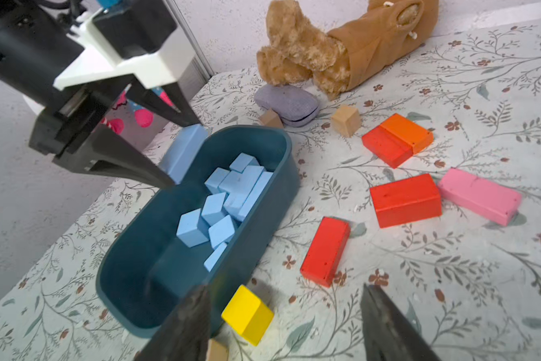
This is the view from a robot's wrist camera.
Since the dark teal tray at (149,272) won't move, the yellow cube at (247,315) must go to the left in the image to meet it.
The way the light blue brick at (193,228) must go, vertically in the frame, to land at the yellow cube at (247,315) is down.
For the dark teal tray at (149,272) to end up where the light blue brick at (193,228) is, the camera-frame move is 5.7 centimetres right, 5.4 centimetres up and 0.6 centimetres back.
